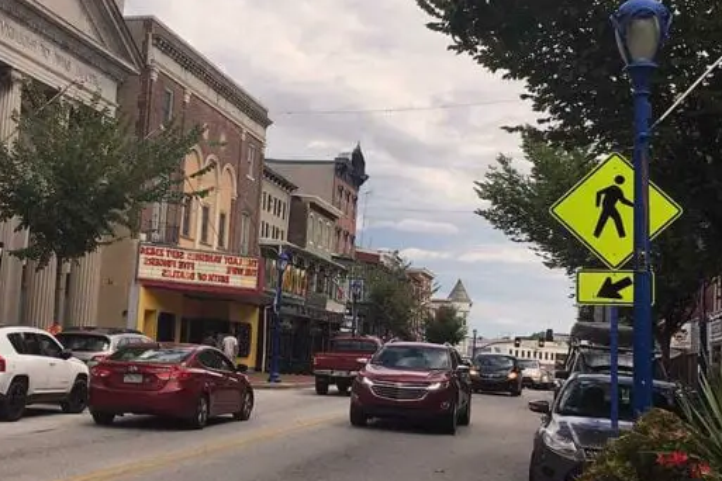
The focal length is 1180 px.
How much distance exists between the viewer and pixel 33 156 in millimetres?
28371

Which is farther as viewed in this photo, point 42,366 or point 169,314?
point 169,314

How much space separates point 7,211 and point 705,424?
24196 mm

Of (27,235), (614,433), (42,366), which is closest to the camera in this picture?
(614,433)

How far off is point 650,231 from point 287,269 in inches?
1972

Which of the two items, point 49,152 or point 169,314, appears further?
point 169,314

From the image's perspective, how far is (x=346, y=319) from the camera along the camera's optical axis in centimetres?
7372

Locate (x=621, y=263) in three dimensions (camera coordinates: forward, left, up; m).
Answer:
(11.01, -2.36, -0.20)

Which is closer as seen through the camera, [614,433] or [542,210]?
[614,433]

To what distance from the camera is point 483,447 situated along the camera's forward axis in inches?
762

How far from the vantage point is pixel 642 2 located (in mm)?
9681

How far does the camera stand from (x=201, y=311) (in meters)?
48.6

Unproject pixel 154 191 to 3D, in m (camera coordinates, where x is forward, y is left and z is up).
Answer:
(29.88, 5.31, 1.24)

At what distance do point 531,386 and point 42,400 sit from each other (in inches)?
1624

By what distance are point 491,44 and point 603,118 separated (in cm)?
199

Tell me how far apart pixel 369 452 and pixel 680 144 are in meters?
6.39

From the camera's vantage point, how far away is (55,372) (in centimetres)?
2059

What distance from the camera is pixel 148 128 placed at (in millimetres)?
41814

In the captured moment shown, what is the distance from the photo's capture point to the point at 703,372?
8.42 metres

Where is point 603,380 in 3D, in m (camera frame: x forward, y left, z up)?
(14.20, -2.82, -1.63)

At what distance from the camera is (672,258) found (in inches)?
1126

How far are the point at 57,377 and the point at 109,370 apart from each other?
212 cm

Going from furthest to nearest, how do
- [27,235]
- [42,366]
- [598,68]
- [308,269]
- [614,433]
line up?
[308,269], [27,235], [42,366], [598,68], [614,433]
